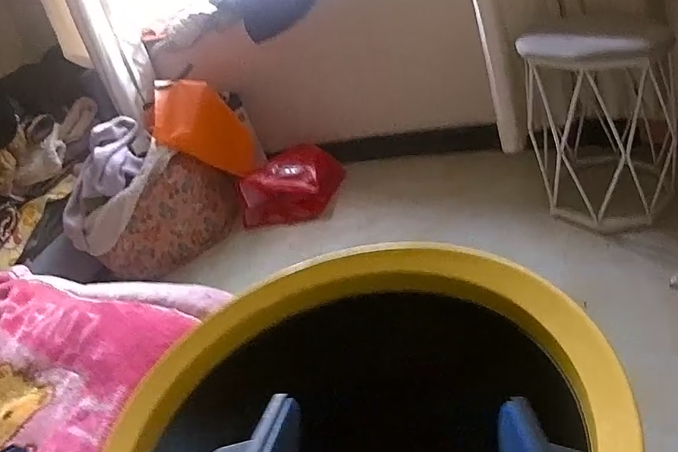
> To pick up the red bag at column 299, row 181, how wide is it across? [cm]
36.4 centimeters or so.
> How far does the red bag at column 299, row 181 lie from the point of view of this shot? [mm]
Somewhere near 1462 millimeters.
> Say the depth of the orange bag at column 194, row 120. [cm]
I'd say 136.5 centimeters.
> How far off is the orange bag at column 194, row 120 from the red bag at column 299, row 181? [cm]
Roughly 42.4 centimeters.
